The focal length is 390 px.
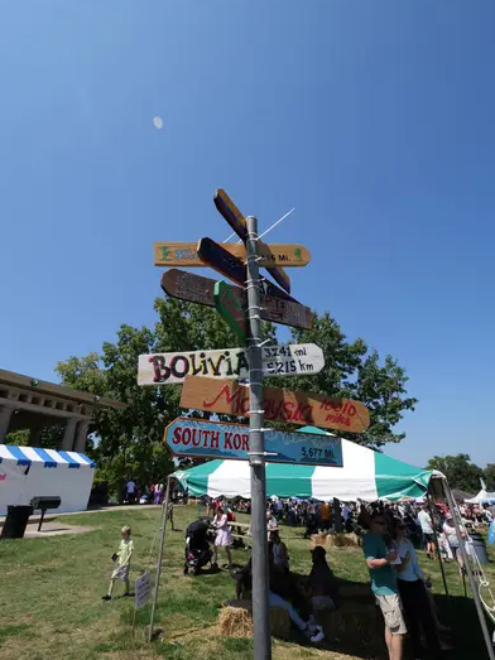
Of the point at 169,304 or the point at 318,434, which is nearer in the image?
the point at 318,434

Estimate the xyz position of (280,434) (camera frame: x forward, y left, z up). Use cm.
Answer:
(354, -30, -95)

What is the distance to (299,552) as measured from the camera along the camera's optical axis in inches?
558

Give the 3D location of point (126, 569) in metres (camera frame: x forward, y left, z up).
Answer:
(7.92, 2.46, -4.88)

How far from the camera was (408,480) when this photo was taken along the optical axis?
6.44 m

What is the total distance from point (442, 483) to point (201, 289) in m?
5.02

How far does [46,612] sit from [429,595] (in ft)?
21.6

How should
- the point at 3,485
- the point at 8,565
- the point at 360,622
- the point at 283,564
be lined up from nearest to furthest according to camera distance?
1. the point at 360,622
2. the point at 283,564
3. the point at 8,565
4. the point at 3,485

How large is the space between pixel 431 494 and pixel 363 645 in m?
2.61

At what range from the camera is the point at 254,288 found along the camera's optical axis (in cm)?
311

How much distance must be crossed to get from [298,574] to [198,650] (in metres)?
5.52

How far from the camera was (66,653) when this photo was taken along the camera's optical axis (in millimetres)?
5316

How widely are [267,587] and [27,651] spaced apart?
16.5ft

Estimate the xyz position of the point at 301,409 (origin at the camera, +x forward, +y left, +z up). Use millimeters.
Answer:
(3325, -451, -674)

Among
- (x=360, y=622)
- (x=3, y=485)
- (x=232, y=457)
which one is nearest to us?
(x=232, y=457)

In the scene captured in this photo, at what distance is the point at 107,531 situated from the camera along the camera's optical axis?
15.6 meters

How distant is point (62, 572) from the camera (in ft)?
31.4

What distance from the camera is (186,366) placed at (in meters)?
3.29

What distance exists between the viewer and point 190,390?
3023mm

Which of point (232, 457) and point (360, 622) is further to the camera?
point (360, 622)

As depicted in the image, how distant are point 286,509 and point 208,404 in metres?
27.5

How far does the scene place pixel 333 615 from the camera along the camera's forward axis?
6.48 metres

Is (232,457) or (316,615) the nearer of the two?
(232,457)
